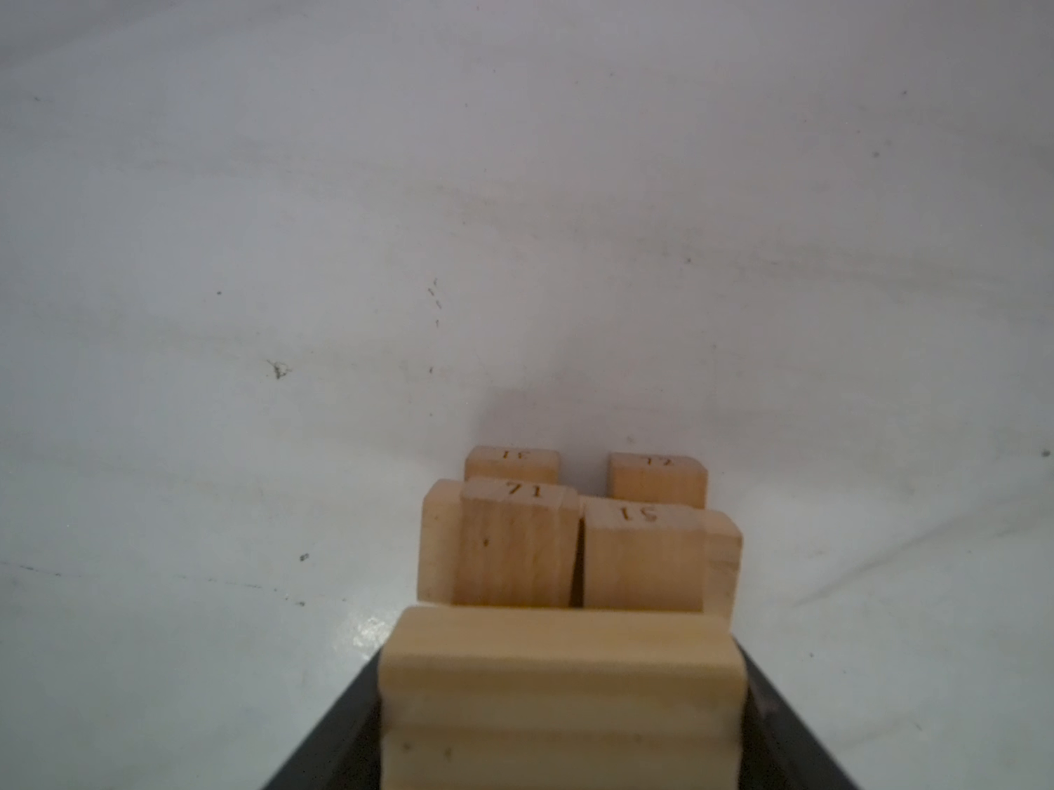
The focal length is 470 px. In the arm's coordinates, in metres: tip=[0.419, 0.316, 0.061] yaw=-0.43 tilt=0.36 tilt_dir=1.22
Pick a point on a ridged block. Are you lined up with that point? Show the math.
Ridged block: at (558, 699)
Going straight down, the gripper lands at: (550, 667)
Offset right in the picture ≈ 0.002 m
Offset up in the picture ≈ 0.005 m (measured in the arm's xy plane; from this camera angle, the point appears below the landing spot)
Picture right, in the arm's axes = (cos(yaw), sin(yaw)) = (cos(-0.43), sin(-0.43)) = (0.909, -0.417)
Picture up, in the arm's axes = (-sin(yaw), cos(yaw)) = (0.417, 0.909)
Move = offset right × picture right + offset up × picture up = 0.002 × (0.909, -0.417) + 0.005 × (0.417, 0.909) = (0.004, 0.004) m
Target = tip + move = (0.419, 0.316) + (0.004, 0.004) = (0.423, 0.320) m
Length of the move = √(0.004² + 0.004²) = 0.006 m
Lined up (within 0.02 m)? 0.006 < 0.02, so yes
